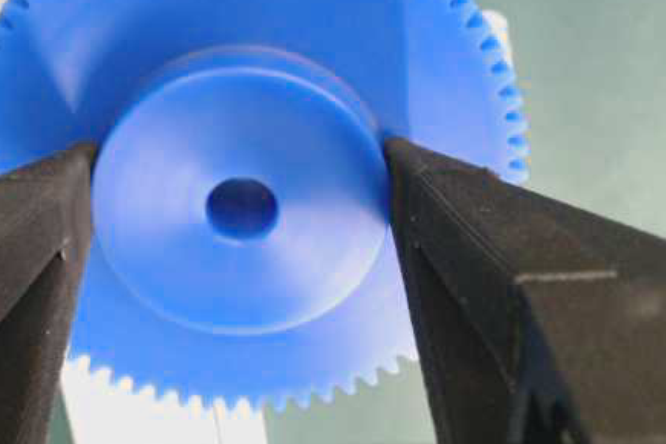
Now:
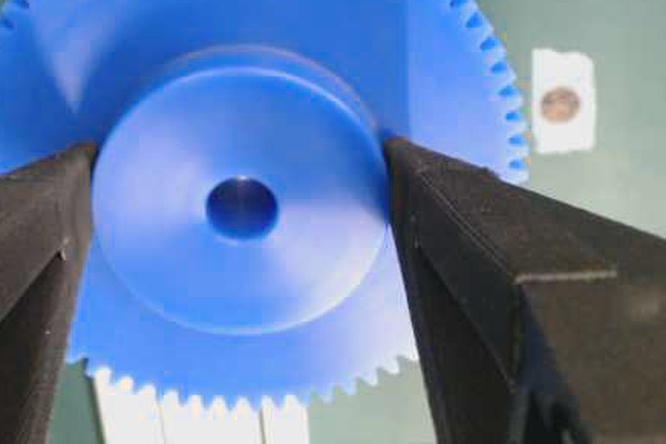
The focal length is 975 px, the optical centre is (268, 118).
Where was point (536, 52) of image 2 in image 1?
hidden
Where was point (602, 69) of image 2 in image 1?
[517, 22]
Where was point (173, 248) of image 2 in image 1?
moved
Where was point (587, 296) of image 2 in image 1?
on the gripper
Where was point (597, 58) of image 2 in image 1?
[512, 12]
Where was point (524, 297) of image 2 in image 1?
on the gripper
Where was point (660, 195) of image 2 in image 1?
[581, 141]
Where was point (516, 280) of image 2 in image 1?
on the gripper
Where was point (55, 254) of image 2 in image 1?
on the gripper
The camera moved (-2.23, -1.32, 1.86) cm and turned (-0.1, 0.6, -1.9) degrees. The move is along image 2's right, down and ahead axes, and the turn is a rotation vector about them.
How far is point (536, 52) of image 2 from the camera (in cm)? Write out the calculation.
In image 1: hidden, so can't triangulate
Depth ≈ 28.0 cm
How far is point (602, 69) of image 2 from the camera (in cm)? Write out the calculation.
In image 1: (517, 22)
Lens distortion: small
Without the rotation = (517, 22) rotated by (0.1, -0.6, 1.9) degrees = (509, 29)
Shift in x = 509 - 602 = -93 px
Pixels from centre = 509 - 268 = 241 px
Depth = (focal length * move right - pixels from centre * move ahead) / shift = (975 * (-2.23) - 241 * 1.86) / (-93) = (-2174.25 - 448.26) / (-93) = -2622.51 / (-93) = 28.2 cm
